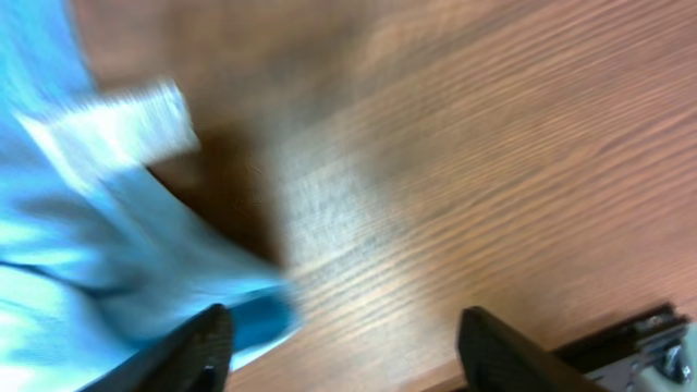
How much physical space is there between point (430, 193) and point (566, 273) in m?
0.149

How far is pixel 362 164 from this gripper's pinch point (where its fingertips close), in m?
0.093

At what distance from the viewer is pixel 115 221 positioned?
0.159 meters

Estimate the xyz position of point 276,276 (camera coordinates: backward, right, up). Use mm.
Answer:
(-198, -39, -46)

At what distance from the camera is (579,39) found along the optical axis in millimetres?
165

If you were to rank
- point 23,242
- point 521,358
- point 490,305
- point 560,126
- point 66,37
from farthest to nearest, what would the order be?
point 490,305
point 560,126
point 23,242
point 66,37
point 521,358

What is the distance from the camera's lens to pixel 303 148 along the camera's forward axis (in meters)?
0.162

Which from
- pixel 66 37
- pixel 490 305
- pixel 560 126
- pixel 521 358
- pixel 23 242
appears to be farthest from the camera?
pixel 490 305

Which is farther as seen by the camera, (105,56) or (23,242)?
(23,242)

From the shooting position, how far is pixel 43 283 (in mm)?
164

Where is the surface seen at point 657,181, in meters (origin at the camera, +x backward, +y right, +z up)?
(-0.229, 0.204, 0.009)

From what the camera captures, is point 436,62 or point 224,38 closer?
point 224,38

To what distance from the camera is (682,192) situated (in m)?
0.241

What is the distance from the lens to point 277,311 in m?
0.207

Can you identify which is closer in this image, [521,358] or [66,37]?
[521,358]

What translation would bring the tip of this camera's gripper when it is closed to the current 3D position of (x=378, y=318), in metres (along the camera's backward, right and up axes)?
(-0.143, 0.023, -0.049)

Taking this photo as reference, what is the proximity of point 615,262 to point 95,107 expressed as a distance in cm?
34.1

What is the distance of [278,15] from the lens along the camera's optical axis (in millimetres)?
132

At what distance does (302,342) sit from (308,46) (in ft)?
0.599

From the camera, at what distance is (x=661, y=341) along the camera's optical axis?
313 millimetres

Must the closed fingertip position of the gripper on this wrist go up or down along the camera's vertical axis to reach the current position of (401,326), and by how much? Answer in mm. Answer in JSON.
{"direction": "down", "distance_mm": 58}

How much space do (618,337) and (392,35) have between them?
13.60 inches

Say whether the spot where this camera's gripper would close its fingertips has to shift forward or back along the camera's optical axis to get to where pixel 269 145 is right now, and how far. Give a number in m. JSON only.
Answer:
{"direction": "forward", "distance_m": 0.063}

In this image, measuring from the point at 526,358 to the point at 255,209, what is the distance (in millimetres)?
136

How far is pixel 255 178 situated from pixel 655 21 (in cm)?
20.5

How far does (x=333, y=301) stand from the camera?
219mm

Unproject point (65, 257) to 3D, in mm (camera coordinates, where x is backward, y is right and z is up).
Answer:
(-161, -128, -29)
